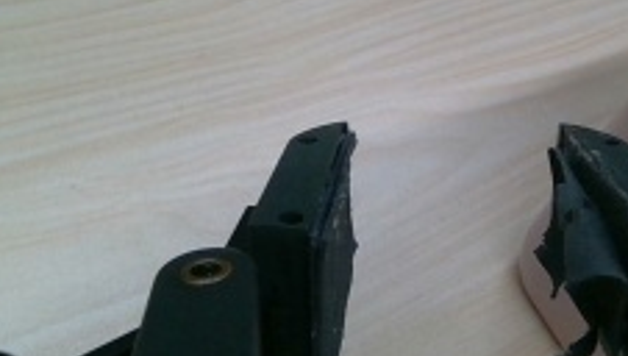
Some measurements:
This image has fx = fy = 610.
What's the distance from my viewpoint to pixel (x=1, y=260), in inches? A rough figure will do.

8 in.

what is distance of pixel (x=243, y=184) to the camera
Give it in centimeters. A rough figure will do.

22 cm.

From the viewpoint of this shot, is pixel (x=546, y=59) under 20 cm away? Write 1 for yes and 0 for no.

0

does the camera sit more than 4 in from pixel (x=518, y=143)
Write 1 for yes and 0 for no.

1

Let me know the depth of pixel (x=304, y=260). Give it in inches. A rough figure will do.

3 in.

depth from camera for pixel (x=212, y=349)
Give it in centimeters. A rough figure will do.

6 cm.

